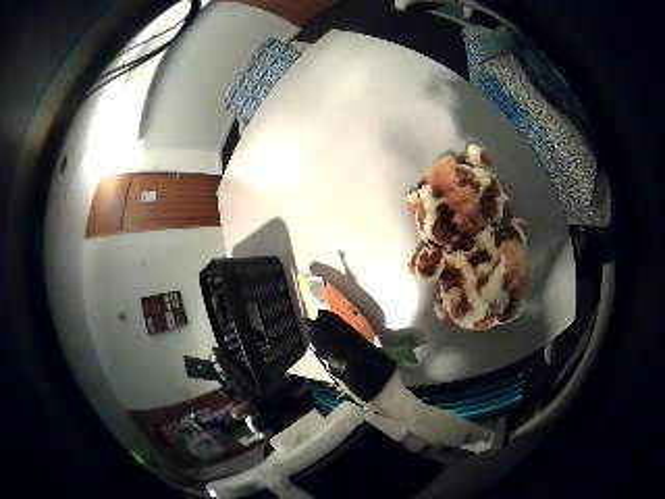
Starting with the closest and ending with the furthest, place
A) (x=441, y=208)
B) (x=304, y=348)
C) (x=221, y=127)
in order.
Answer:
1. (x=441, y=208)
2. (x=304, y=348)
3. (x=221, y=127)

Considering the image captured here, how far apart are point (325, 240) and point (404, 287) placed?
14.2 cm

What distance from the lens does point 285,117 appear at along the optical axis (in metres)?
0.301

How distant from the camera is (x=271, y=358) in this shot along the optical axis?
9.89 inches

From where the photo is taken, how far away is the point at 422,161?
0.511 ft

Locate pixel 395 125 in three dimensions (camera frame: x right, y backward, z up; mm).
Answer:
(89, -167, 160)

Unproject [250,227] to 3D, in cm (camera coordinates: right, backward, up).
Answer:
(-23.1, -43.1, 5.2)

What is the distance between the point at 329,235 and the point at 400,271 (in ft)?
0.399

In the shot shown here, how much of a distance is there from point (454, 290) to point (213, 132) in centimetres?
444.9

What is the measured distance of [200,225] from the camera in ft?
7.630

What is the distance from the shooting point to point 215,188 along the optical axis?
9.073 ft

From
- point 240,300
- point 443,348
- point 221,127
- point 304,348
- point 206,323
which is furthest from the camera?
point 221,127

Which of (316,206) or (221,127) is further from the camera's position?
(221,127)

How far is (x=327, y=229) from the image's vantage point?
256 mm

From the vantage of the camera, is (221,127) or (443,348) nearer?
(443,348)

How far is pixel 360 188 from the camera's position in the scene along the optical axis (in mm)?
212

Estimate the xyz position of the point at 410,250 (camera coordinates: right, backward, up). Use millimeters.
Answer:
(100, -179, -6)

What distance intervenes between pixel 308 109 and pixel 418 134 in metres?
0.234

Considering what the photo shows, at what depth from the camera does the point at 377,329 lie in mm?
214

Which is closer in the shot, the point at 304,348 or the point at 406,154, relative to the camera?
the point at 406,154

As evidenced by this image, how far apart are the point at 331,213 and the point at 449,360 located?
283 millimetres

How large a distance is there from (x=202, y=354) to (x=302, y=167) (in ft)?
9.440

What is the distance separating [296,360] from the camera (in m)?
0.296
